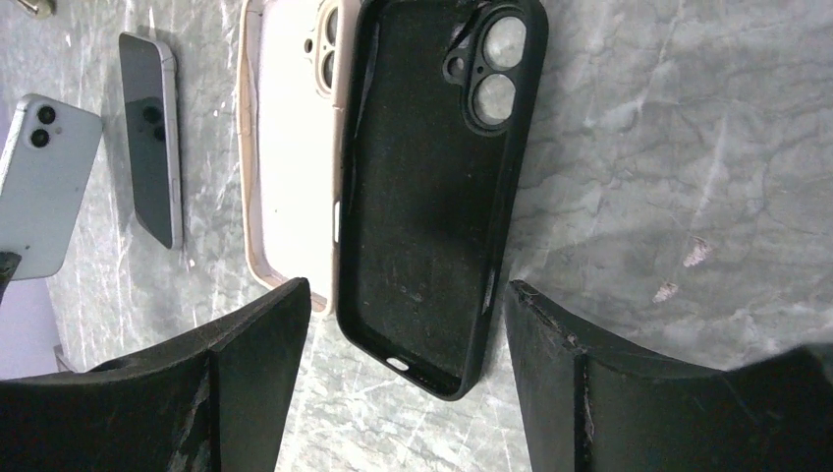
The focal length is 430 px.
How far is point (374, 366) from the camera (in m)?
0.212
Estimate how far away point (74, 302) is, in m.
0.566
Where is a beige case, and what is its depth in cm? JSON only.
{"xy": [290, 110], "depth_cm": 20.7}
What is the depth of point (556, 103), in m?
0.134
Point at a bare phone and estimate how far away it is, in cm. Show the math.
Location: (50, 149)
Opposite edges: (19, 254), (63, 103)
Size in pixels = √((63 − 19)² + (254 − 103)²) = 157 px
Real size ≈ 12.4 cm
Depth = focal length × real size / size in pixels = 430 × 12.4 / 157 = 34.0 cm
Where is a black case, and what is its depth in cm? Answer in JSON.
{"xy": [432, 162], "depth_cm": 16.2}
